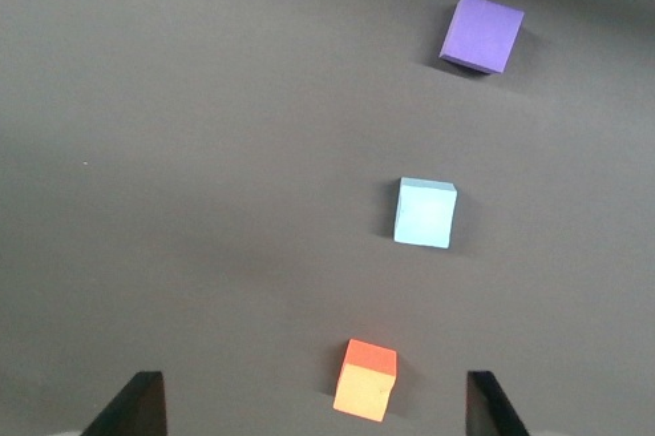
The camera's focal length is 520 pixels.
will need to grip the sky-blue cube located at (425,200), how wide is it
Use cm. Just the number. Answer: 5.8
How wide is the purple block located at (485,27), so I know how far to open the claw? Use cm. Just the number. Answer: 6.3
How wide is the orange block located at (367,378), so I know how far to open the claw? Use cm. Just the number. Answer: 6.2
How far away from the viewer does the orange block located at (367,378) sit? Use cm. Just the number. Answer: 59.7
